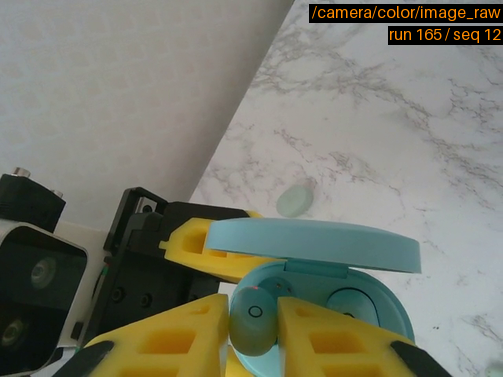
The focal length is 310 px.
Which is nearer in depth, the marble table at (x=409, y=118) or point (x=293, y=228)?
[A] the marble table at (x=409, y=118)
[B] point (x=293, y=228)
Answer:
B
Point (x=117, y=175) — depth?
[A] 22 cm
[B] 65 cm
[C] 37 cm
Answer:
B
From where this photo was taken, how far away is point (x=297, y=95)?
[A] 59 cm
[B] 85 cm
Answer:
A
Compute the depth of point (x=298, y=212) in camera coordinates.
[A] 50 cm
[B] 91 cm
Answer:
A
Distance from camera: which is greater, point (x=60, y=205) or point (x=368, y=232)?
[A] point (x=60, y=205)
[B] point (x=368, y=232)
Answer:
A
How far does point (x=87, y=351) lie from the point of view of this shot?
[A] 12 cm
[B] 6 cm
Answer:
B
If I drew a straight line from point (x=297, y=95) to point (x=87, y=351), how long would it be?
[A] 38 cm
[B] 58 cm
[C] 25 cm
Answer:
B
